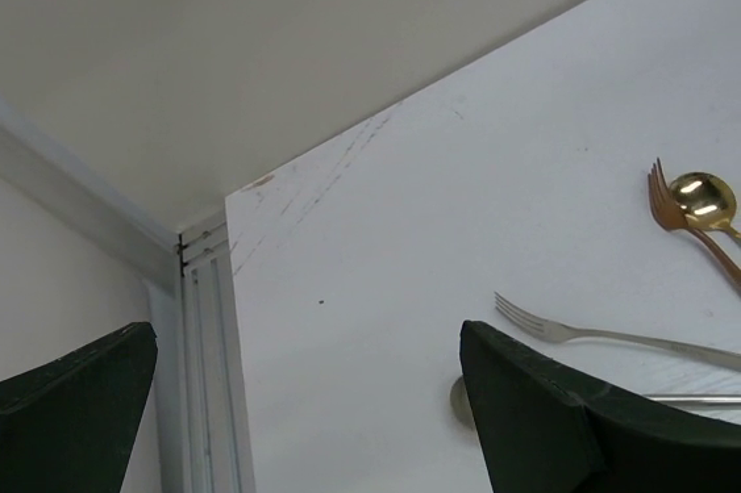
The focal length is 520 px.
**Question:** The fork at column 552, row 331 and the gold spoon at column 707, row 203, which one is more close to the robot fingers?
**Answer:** The fork is closer.

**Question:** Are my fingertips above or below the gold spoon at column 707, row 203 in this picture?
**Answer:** In the picture, the fingertips are below the gold spoon at column 707, row 203.

